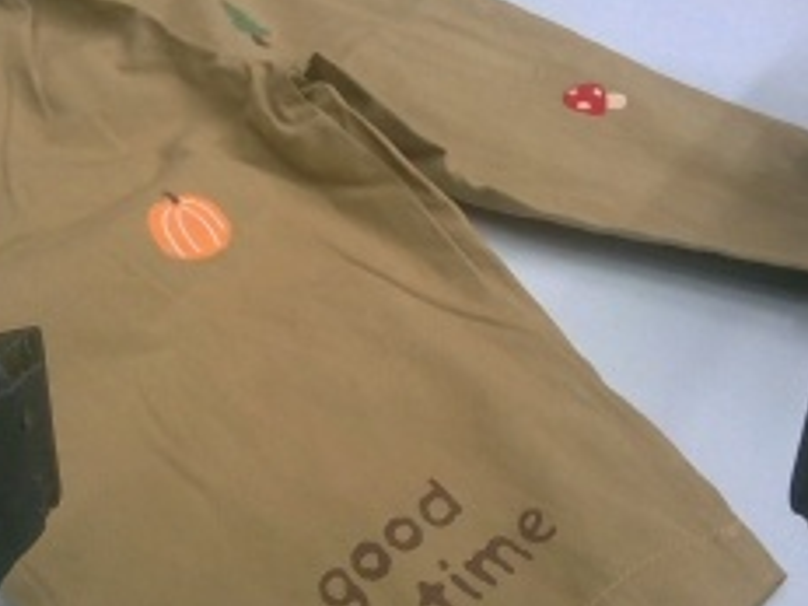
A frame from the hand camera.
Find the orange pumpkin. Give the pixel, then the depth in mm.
(187, 229), 242 mm
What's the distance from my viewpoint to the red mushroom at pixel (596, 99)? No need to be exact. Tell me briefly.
I'd say 339 mm.
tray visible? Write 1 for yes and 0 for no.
0
